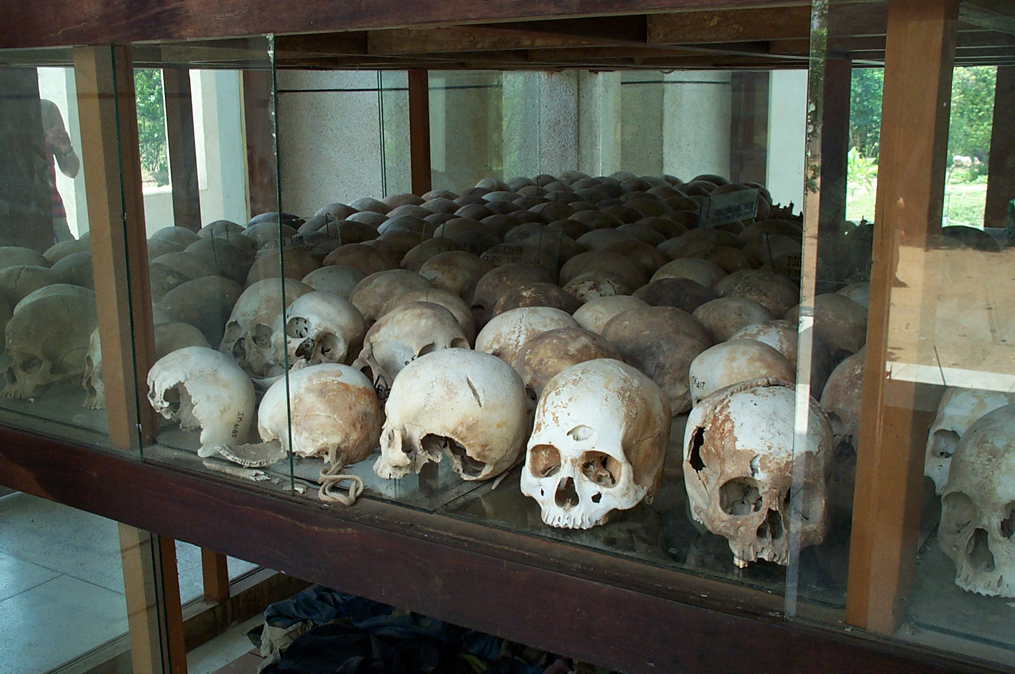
Question: what depth is the spot at pixel (838, 72) at
Answer: 1.36 m

Question: What's the camera's distance to the wooden post near (117, 238)?
Answer: 1.84 m

Question: which is nearer, the spot at pixel (57, 296) or the white skull near (755, 469)
Answer: The white skull near (755, 469)

Question: Please estimate how far the white skull near (755, 469) lies from the wooden post near (117, 238).
Answer: 0.86 m

